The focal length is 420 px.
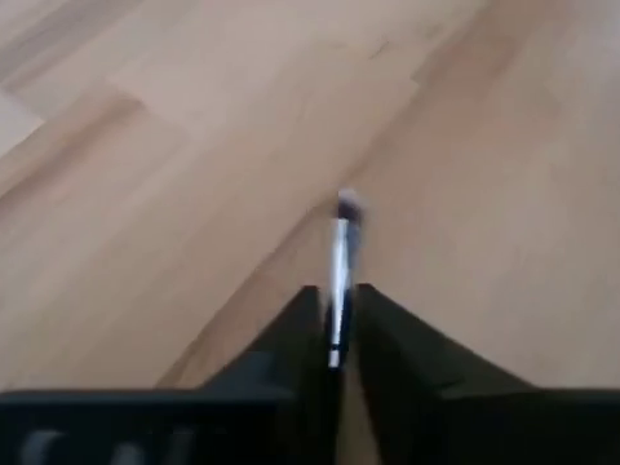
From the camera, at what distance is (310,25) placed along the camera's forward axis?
0.13 meters

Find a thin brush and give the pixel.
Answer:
[339, 279]

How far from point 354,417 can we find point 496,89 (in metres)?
0.09

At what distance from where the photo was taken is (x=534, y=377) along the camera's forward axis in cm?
8.5

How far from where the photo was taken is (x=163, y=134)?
112 millimetres

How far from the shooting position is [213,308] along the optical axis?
91 mm

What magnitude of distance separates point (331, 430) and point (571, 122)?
98 millimetres

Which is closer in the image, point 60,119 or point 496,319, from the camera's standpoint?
point 496,319

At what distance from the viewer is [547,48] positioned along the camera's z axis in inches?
4.70

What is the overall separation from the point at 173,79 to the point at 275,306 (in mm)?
74

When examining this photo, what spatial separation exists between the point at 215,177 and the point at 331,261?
37mm

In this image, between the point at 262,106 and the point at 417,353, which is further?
the point at 262,106

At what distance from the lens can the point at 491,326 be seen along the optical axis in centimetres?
8.9

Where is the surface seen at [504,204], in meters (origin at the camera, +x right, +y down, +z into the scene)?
(0.047, -0.007, 0.101)

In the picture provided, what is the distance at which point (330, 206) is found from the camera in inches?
4.01

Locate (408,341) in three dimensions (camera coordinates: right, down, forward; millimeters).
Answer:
(17, 19, 74)

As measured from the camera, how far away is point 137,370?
0.09 metres

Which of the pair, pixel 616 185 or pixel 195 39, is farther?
pixel 195 39
